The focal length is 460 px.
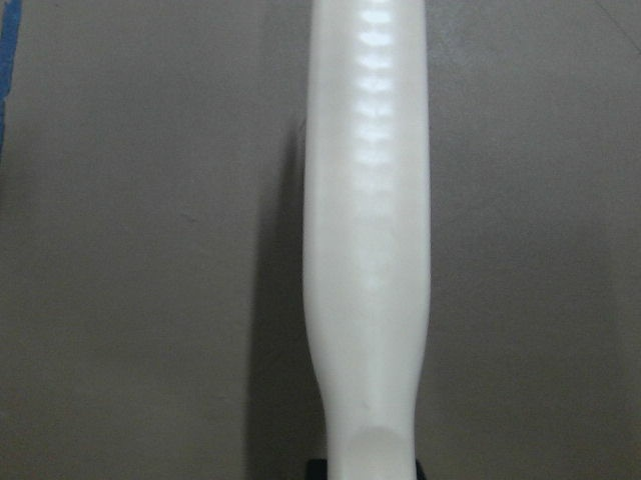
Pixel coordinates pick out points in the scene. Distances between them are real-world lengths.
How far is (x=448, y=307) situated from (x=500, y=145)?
93 mm

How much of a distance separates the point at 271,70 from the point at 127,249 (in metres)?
0.124

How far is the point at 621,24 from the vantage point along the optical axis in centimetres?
26.1

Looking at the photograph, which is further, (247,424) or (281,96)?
(281,96)

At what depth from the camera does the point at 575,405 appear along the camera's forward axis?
0.236 m

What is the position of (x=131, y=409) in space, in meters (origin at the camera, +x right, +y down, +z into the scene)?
(-0.096, 0.086, 0.233)

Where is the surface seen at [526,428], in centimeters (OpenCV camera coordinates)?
(10.4, 9.6, 23.4)

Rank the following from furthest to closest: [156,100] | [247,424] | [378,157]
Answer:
1. [156,100]
2. [247,424]
3. [378,157]

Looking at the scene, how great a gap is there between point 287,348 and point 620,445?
0.576 ft

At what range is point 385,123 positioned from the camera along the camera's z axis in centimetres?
13.3

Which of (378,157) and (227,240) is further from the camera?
(227,240)

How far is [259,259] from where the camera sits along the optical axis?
24.3cm

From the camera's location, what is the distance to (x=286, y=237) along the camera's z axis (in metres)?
0.245

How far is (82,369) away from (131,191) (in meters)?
0.095

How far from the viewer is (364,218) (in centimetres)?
12.7

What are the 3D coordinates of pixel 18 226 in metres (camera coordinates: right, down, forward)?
(-0.160, -0.006, 0.244)

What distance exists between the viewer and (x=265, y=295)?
0.791ft

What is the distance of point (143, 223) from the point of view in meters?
0.245

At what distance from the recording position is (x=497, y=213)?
0.811 ft

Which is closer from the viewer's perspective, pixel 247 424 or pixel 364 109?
pixel 364 109

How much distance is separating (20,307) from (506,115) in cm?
27.7

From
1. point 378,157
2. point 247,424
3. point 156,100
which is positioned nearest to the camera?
point 378,157
